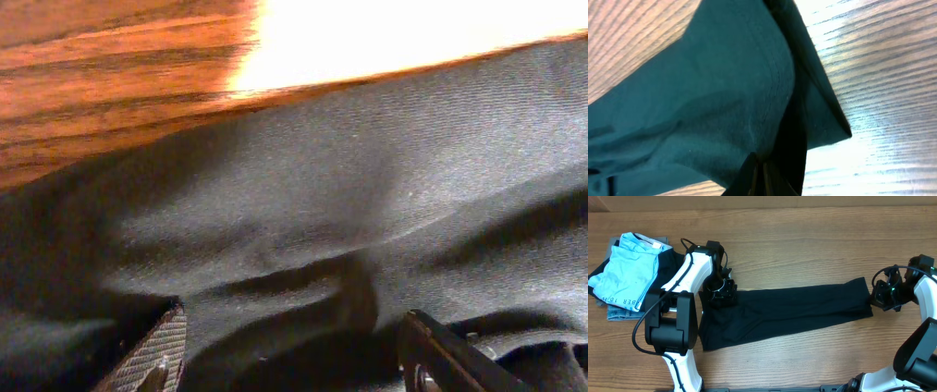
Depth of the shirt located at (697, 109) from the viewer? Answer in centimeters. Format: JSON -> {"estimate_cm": 19.6}
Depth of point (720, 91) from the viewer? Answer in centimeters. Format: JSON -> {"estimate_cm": 17.8}
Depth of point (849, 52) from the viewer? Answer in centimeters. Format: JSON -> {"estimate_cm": 12.9}
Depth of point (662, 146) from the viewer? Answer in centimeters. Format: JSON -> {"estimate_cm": 23.8}
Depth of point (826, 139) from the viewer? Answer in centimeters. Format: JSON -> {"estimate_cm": 15.8}
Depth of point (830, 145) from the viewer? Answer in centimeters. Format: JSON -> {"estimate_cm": 16.2}
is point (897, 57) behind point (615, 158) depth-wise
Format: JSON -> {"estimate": false}
